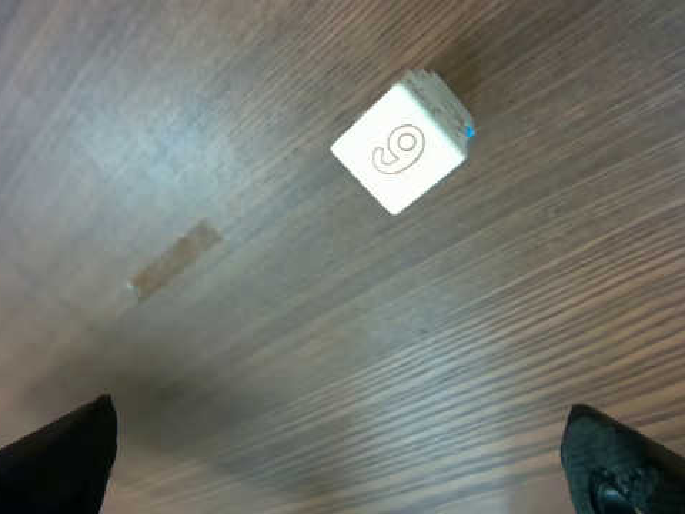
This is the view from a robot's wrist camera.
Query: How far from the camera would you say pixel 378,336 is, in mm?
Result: 289 millimetres
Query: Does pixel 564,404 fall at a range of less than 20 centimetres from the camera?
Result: no
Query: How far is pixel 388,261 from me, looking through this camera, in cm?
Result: 26.2 centimetres
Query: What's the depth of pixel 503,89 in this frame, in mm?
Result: 206 millimetres
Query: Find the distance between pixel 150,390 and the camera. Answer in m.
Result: 0.367 metres
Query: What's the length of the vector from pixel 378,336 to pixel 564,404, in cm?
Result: 12.1 centimetres
